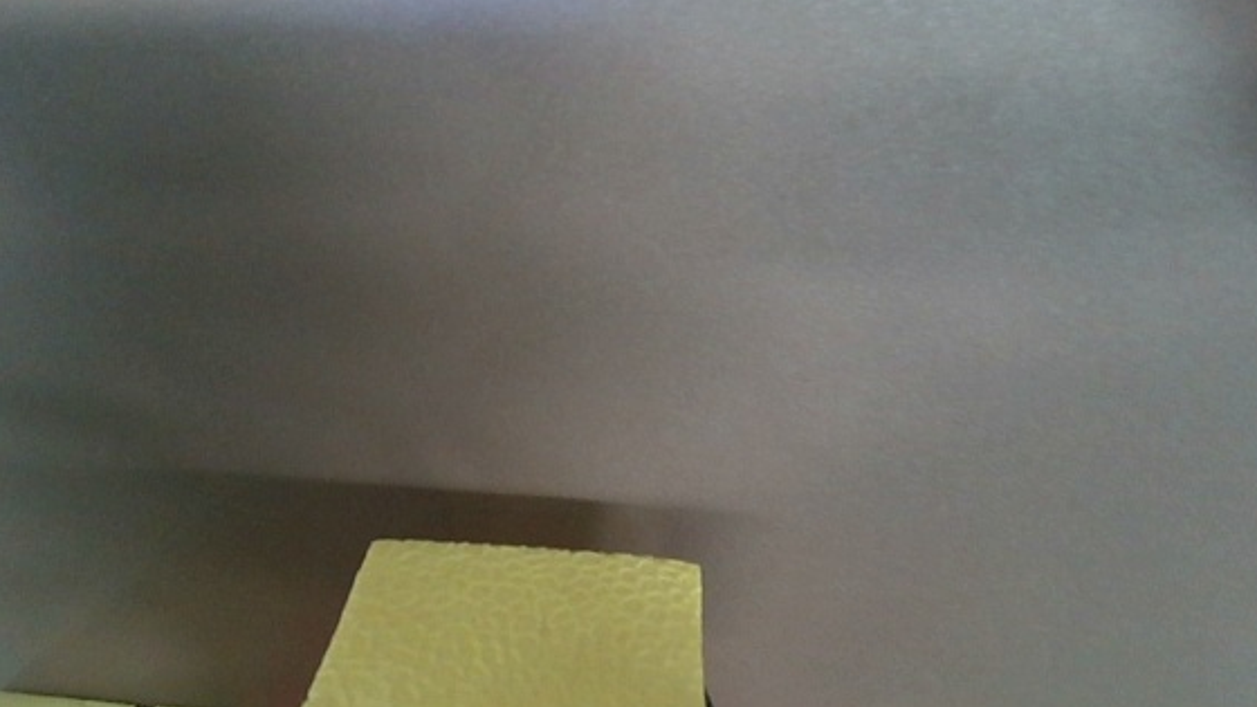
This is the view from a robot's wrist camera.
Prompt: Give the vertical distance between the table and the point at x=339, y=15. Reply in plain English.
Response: It's 0.0 centimetres up.

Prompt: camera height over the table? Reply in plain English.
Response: It's 15.9 centimetres up.

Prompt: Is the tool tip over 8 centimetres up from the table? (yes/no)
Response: No

